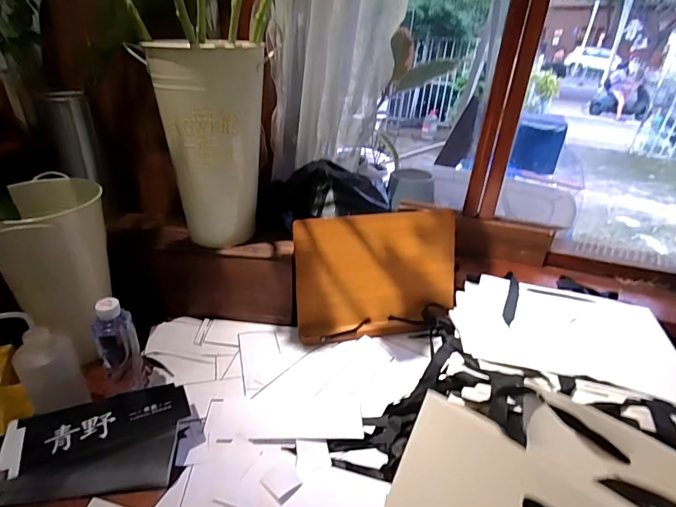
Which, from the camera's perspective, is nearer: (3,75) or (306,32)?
(306,32)

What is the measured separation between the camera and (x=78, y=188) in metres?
0.675

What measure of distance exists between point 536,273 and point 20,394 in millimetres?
970

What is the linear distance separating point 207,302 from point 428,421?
1.915 ft

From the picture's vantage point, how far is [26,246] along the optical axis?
54.1 cm

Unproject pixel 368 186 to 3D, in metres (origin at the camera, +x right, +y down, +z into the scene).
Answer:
(0.064, -0.146, 0.875)

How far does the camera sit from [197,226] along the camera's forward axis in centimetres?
71.1

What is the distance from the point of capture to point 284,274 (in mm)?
742

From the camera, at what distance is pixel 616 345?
2.109ft

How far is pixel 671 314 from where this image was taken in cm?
81.2

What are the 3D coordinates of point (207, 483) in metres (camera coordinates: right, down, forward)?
(-0.173, 0.304, 0.515)

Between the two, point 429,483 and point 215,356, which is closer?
point 429,483

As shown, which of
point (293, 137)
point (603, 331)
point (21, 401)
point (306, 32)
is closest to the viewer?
point (21, 401)

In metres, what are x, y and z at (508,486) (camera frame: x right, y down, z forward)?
(0.098, 0.135, 0.241)

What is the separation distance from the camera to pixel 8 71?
897 mm

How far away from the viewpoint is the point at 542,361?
57.8 centimetres

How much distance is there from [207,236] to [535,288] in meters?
0.631

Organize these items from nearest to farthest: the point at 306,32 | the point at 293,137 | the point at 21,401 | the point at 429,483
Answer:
the point at 429,483, the point at 21,401, the point at 306,32, the point at 293,137

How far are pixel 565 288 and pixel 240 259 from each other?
627mm

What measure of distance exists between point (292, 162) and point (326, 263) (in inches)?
10.78

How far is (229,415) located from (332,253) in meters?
0.330

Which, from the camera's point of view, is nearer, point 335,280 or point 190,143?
point 190,143

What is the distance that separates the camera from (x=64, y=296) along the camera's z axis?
0.602 m
